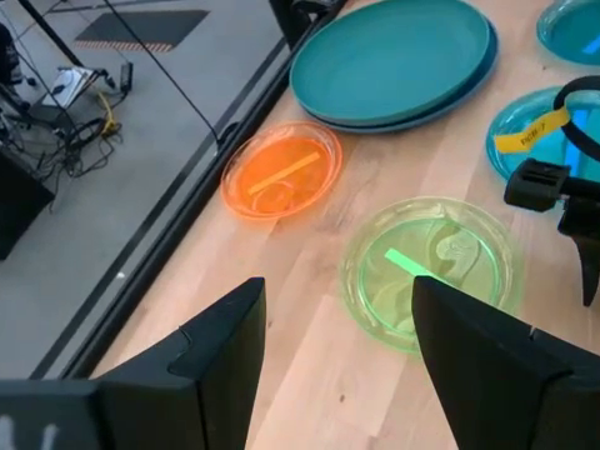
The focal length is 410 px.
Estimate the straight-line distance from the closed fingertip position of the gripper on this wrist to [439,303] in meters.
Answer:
0.03

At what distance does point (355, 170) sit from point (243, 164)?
156 mm

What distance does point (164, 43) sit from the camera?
2.90 meters

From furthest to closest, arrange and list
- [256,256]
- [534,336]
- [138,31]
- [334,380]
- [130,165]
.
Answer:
1. [138,31]
2. [130,165]
3. [256,256]
4. [334,380]
5. [534,336]

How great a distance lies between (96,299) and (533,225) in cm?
172.7

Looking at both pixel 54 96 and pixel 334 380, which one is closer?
pixel 334 380

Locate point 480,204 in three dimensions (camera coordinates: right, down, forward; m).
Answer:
(0.176, -0.020, 0.393)

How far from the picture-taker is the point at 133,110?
8.192ft

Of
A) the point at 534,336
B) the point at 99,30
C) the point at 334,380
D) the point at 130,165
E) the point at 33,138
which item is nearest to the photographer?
the point at 534,336

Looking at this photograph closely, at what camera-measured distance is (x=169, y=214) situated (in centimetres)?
183.3

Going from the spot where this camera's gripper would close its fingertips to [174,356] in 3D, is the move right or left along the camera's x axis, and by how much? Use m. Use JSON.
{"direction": "left", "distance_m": 0.029}

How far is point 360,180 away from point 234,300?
39.0cm

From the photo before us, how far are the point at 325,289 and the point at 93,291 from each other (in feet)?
5.32

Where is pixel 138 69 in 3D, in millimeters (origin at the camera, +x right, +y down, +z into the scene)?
(-1121, -1076, 2797)

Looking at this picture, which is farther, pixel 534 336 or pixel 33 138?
pixel 33 138

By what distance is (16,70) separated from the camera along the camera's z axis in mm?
2553

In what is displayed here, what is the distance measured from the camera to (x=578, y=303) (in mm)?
313

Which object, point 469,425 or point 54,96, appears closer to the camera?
point 469,425

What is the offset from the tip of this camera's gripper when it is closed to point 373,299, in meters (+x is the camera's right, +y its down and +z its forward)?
(0.057, 0.048, 0.264)

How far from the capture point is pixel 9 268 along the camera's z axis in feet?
6.61

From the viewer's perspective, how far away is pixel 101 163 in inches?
89.59

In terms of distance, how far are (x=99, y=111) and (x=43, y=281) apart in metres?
1.17

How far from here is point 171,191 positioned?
1918 mm

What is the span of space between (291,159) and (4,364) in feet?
5.88

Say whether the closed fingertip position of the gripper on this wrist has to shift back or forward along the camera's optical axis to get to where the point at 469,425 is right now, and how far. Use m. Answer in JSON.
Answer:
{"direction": "back", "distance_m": 0.032}

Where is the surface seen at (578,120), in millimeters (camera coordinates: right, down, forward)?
(281, -105, 407)

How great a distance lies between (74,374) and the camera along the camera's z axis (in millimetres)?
426
